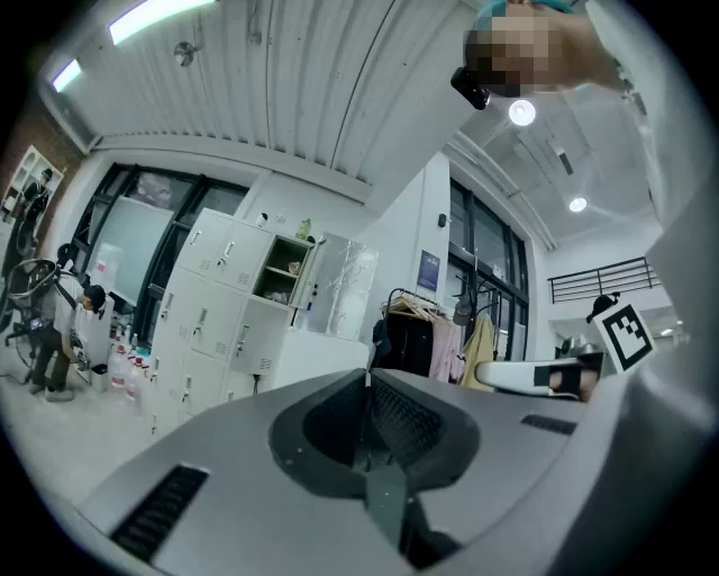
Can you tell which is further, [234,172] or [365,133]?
[234,172]

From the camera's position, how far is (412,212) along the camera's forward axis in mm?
2040

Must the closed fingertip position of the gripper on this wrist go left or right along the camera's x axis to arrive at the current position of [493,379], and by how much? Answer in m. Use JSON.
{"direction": "right", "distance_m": 0.127}

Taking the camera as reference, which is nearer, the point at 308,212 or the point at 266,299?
the point at 266,299

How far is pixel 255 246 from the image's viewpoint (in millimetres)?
976

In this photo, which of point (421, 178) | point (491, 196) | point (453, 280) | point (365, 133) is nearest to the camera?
point (365, 133)

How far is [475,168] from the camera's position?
9.169 feet

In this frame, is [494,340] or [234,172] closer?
[234,172]

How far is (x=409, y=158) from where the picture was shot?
109.1cm

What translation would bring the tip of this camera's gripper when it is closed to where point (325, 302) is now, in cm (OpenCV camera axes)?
(-24.2, 4.3, 96.1)

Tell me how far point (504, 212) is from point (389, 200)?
12.611 feet

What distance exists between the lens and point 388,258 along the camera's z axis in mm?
1794

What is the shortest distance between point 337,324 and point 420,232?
1607mm

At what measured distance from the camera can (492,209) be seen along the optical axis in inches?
134.41

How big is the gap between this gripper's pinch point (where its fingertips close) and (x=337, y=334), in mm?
1003

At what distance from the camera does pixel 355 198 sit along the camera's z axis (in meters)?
1.742

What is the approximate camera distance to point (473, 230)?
2886 millimetres

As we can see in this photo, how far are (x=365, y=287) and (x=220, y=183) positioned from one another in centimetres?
224.7

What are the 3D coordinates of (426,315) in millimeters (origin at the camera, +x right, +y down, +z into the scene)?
(564, 250, 1420)

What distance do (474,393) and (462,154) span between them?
165.30 inches

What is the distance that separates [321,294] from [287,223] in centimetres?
89.1

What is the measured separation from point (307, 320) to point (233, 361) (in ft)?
1.613

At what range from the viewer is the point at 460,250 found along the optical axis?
2587 mm

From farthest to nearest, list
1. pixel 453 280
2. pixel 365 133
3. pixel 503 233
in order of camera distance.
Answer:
pixel 503 233 > pixel 453 280 > pixel 365 133

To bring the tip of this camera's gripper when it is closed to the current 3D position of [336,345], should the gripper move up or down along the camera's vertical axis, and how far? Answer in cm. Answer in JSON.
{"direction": "down", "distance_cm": 28.9}

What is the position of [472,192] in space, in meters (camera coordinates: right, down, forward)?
(2.531, -2.158, 3.191)

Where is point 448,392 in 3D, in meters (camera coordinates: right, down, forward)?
(0.044, 0.053, 0.072)
